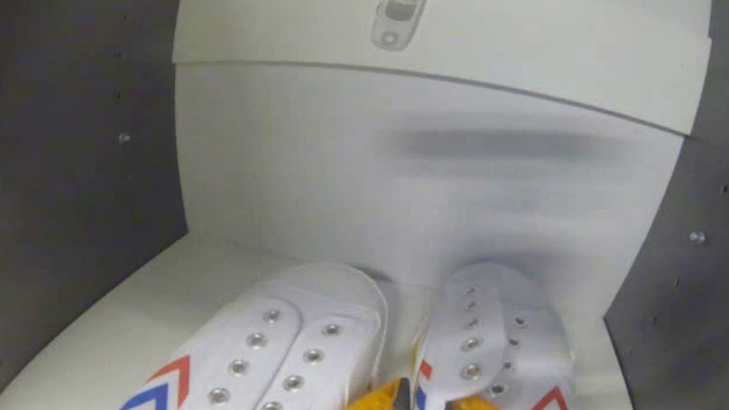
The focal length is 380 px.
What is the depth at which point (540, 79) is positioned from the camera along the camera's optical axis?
18.9 cm

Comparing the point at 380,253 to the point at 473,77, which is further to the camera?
the point at 380,253

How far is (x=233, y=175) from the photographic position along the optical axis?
27.9 cm

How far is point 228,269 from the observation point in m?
0.269

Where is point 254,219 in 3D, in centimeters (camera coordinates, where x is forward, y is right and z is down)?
(28.9, -8.6, 1.2)

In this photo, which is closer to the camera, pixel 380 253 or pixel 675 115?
pixel 675 115

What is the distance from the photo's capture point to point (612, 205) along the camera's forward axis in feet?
0.662

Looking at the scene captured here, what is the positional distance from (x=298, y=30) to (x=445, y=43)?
0.095m

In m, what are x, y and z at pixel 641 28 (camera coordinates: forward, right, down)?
(0.155, 0.152, -0.126)

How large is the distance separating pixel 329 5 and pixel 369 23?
0.031 meters

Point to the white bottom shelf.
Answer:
[81,358]

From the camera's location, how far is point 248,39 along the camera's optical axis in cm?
23.3

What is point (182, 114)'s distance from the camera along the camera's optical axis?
27.1cm

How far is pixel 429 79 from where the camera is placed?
0.210 m

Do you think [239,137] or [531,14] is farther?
[239,137]

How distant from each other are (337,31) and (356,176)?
0.356 feet

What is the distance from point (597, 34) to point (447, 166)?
132mm

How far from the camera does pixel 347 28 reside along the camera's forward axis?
212mm
